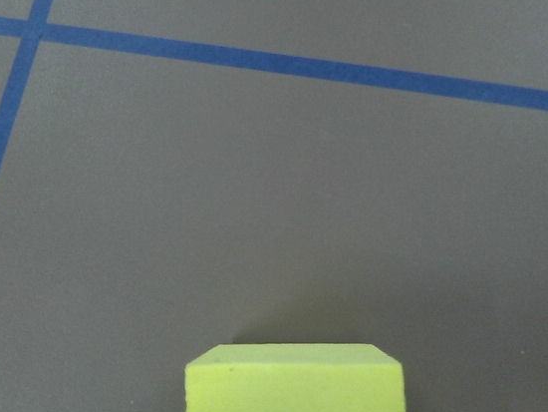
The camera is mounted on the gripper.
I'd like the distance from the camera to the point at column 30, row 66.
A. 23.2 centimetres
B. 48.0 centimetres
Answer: A
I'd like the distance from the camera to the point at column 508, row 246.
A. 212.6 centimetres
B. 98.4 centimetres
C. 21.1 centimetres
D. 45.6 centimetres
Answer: C
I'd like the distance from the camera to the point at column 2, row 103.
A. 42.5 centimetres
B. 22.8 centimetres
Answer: B
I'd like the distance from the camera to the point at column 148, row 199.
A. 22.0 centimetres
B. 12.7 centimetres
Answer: A
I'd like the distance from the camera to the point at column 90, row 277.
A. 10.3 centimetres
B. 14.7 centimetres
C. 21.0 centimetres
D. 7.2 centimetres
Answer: C
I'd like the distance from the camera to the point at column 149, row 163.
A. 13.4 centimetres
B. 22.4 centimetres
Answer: B
